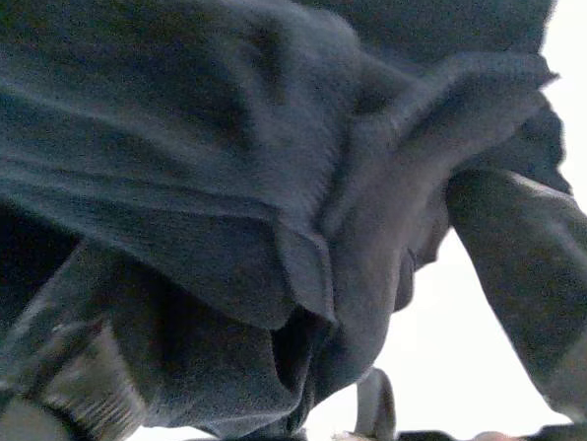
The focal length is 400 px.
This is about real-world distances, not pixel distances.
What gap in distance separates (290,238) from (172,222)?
0.064 ft

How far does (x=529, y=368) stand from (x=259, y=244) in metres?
0.049

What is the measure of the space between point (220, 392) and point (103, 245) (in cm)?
3.9

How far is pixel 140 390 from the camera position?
6.8 cm

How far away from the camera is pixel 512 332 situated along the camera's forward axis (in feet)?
0.230

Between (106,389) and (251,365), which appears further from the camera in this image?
(251,365)

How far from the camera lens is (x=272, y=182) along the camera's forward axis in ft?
0.196

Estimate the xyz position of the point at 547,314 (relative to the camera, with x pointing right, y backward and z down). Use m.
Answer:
(0.041, -0.064, 0.015)

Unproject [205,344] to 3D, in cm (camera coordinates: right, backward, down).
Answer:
(-1.8, -8.1, 2.5)

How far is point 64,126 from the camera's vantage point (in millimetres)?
58

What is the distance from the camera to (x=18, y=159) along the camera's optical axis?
2.35 inches

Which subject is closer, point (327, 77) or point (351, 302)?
point (327, 77)

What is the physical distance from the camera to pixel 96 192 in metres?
0.063

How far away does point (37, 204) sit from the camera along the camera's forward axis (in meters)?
0.064

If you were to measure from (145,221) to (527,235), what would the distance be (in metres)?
0.065

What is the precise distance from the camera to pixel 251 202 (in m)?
0.061

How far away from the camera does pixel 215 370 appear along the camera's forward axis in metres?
0.082

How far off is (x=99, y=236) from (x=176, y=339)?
26 millimetres

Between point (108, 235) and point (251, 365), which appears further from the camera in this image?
point (251, 365)

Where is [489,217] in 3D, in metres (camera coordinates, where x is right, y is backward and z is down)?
(0.039, -0.079, -0.001)
